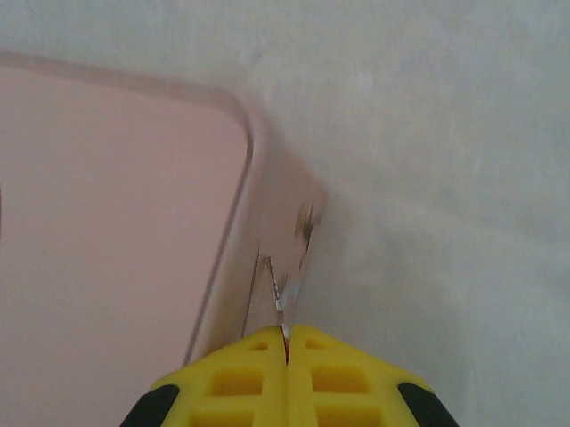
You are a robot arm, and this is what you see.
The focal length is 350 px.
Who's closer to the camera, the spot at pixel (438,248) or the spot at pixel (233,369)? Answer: the spot at pixel (233,369)
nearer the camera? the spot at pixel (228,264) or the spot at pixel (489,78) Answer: the spot at pixel (228,264)
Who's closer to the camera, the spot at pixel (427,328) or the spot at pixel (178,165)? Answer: the spot at pixel (178,165)
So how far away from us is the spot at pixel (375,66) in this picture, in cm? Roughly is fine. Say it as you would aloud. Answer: sixteen centimetres
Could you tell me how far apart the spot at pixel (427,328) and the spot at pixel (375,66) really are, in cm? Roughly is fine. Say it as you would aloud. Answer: twelve centimetres
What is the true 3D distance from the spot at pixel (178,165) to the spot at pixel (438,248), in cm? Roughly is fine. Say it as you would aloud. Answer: eleven centimetres
